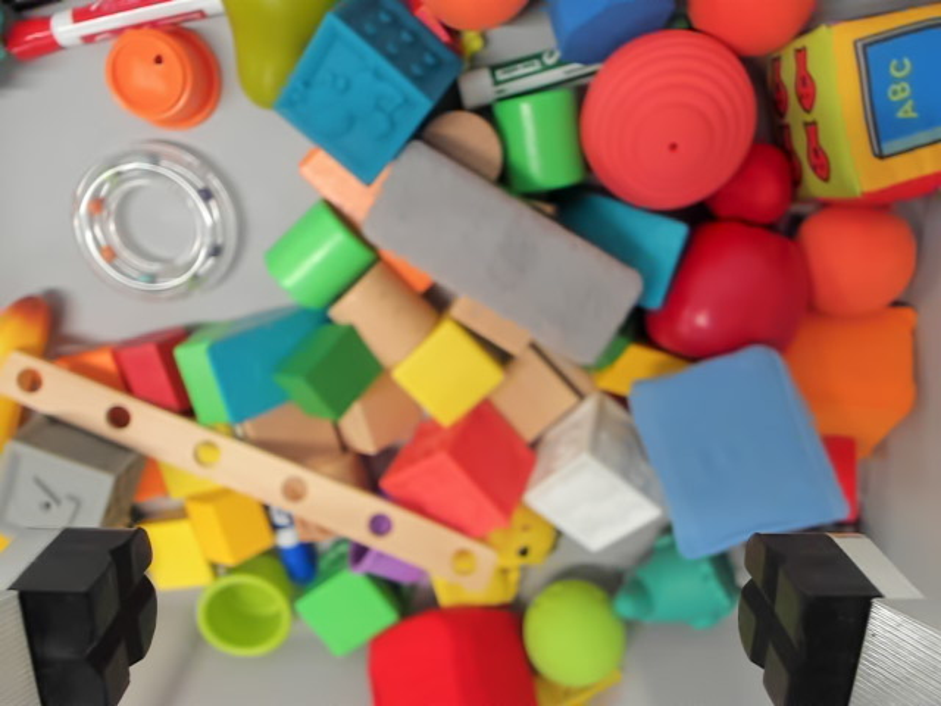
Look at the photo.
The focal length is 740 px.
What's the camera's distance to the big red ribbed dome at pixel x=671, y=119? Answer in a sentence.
The big red ribbed dome at pixel x=671, y=119 lies at roughly 33.0 cm from the camera.

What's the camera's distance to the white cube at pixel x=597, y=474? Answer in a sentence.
The white cube at pixel x=597, y=474 lies at roughly 39.5 cm from the camera.

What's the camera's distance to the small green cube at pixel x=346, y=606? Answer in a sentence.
The small green cube at pixel x=346, y=606 lies at roughly 45.3 cm from the camera.

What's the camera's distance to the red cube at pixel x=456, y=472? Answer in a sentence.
The red cube at pixel x=456, y=472 lies at roughly 38.8 cm from the camera.

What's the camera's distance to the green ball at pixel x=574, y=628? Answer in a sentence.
The green ball at pixel x=574, y=628 lies at roughly 44.3 cm from the camera.

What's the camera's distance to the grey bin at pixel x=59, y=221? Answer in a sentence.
The grey bin at pixel x=59, y=221 lies at roughly 42.4 cm from the camera.

